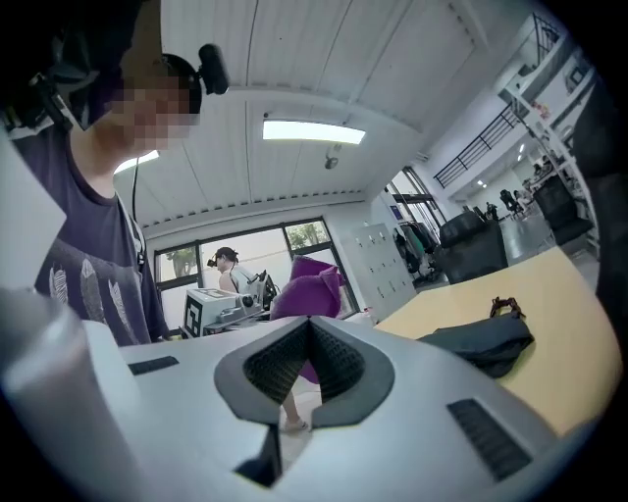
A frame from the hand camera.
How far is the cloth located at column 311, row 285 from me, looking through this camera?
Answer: Approximately 14 cm
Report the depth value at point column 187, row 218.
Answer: Approximately 218 cm
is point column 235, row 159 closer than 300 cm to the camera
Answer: Yep
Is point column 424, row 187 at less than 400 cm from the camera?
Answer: Nope
